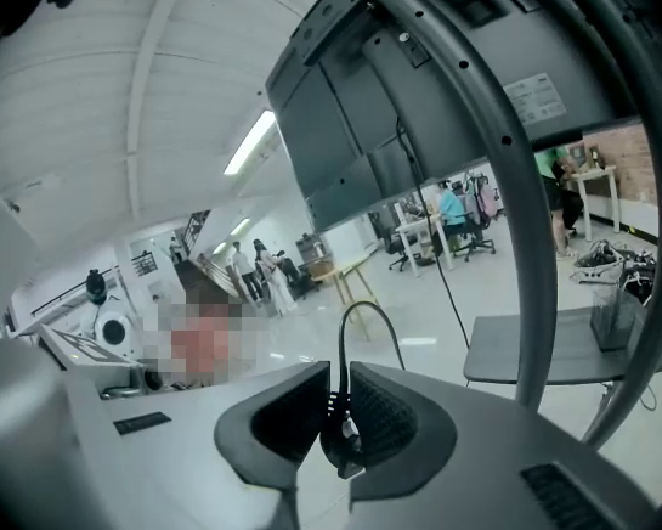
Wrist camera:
distance camera the surface at <383, 274>
Answer: 3.40 m.
Could you estimate how far the surface at <474, 203> is from the camera?
Answer: 1.96 m.
depth of the surface at <405, 206>
Answer: 2.33 m.
Depth of the surface at <219, 197> minus depth of the surface at <434, 336>?
Answer: 2.17 m.
